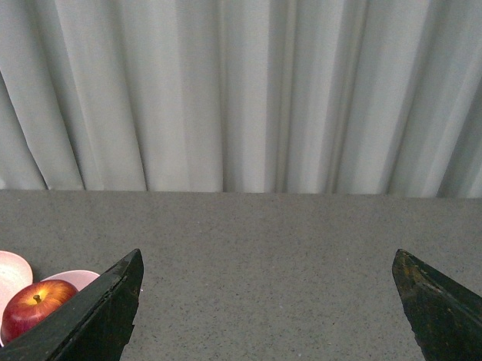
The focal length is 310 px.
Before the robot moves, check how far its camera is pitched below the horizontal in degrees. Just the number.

29

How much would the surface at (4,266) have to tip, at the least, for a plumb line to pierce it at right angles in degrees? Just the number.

48

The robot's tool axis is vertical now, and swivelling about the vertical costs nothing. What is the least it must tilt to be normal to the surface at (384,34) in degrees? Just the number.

85

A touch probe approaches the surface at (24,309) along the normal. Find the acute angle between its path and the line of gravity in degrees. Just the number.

20

